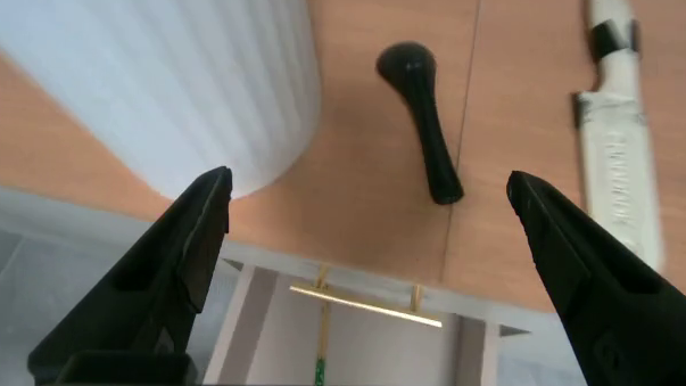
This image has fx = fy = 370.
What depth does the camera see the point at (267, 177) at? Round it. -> Estimated at 26 cm.
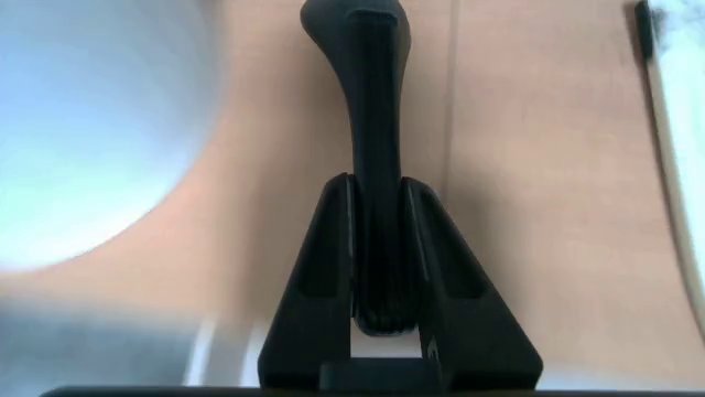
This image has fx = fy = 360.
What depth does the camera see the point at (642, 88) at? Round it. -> Estimated at 18 cm.
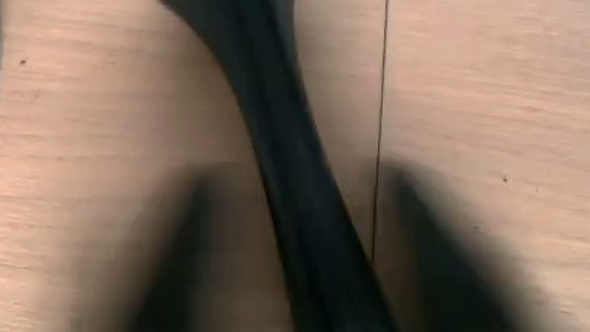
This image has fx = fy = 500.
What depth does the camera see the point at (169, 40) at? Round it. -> Estimated at 15 cm.
